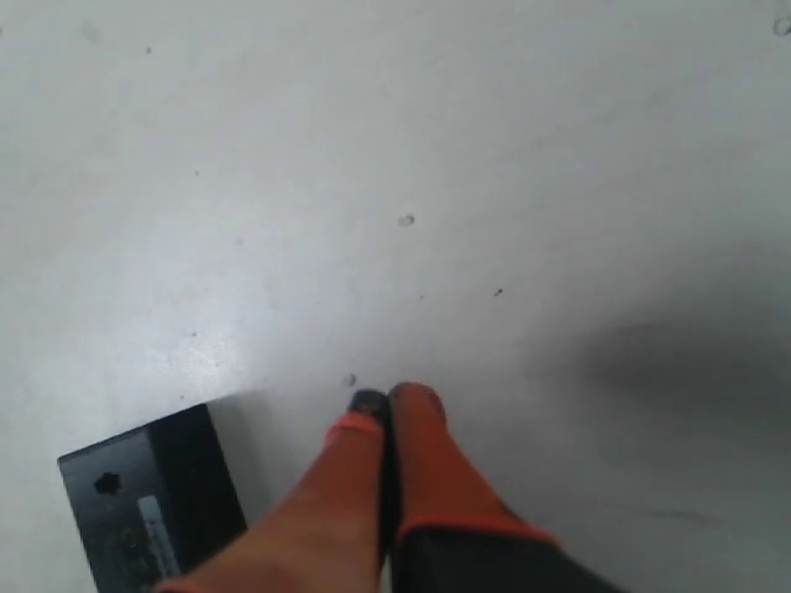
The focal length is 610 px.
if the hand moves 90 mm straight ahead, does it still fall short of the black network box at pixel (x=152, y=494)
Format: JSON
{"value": false}

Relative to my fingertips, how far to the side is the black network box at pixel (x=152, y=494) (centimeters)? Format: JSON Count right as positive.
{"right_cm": -7}

